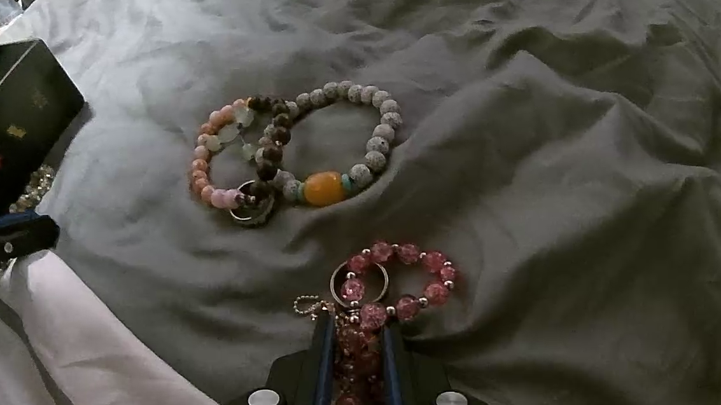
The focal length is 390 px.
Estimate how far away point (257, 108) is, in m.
0.181
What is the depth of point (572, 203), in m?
0.117
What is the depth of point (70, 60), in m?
0.264
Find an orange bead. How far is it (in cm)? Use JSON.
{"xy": [322, 189], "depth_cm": 14.6}
